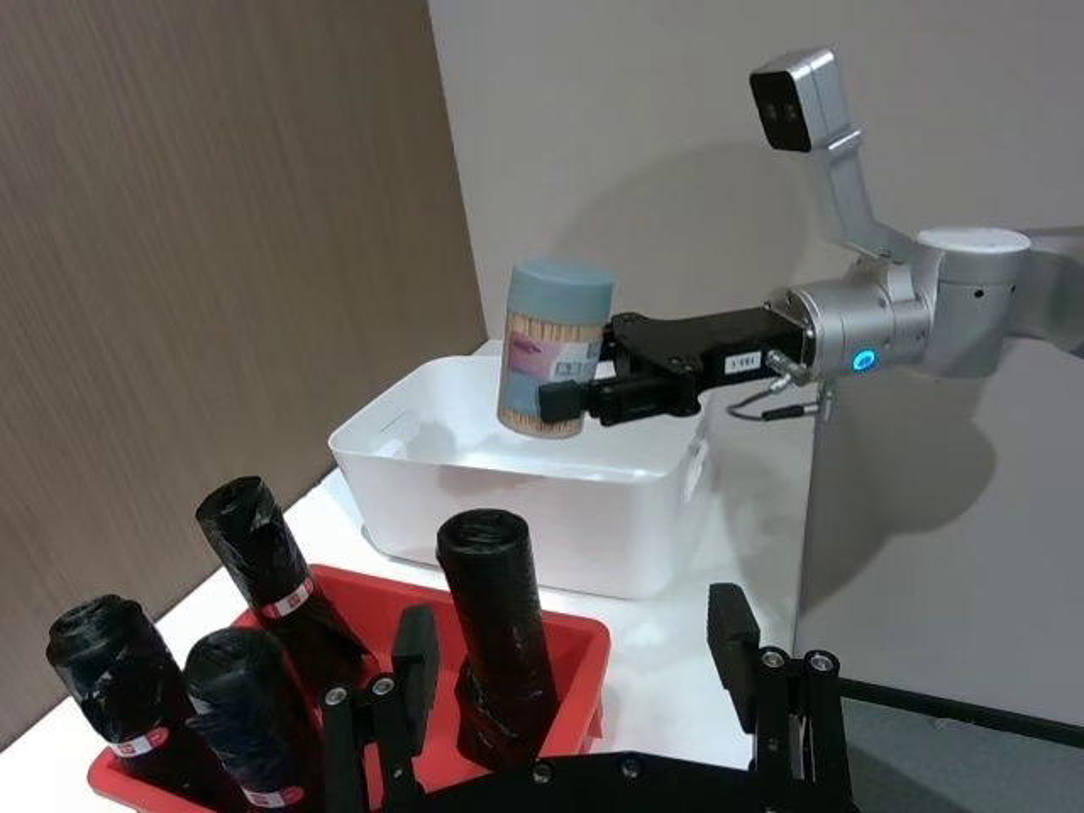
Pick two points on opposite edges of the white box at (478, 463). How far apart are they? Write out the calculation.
Physical size ~ 33.6 cm
Edge pixels: (331, 437), (706, 505)
Size in pixels = sqrt((706 - 331)**2 + (505 - 437)**2) = 381 px
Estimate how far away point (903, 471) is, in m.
0.943
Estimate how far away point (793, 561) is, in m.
0.536
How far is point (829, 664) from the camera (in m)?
0.153
